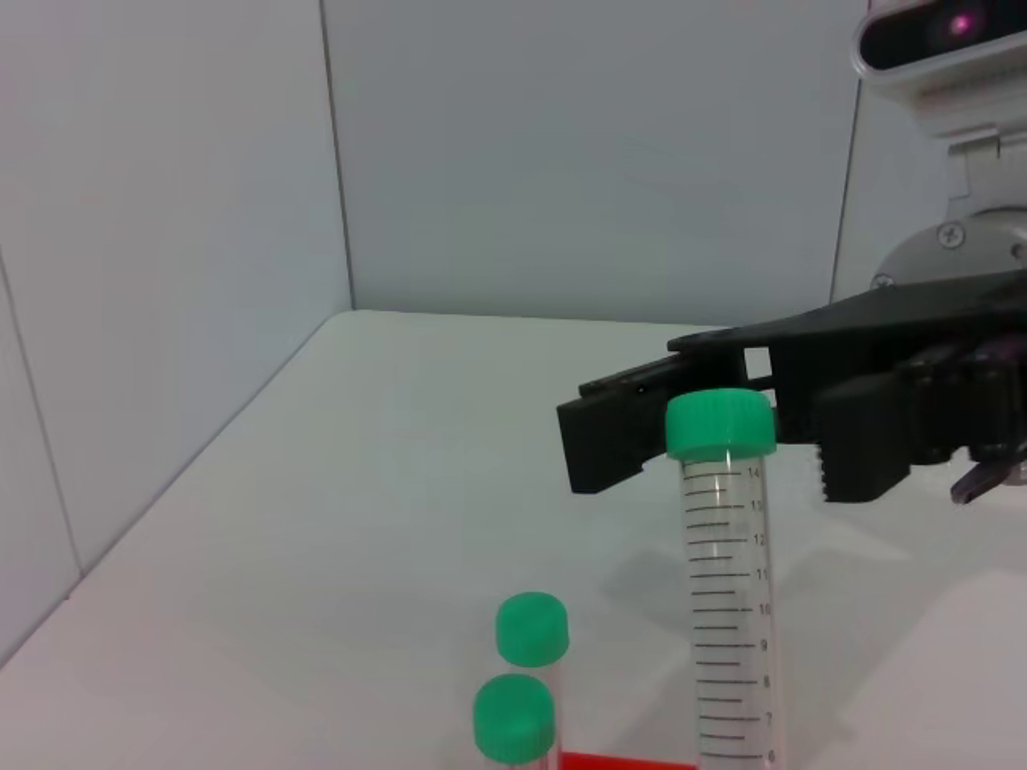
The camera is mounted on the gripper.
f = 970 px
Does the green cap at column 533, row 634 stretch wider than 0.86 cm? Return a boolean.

true

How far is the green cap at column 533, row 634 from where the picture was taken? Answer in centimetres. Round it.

27

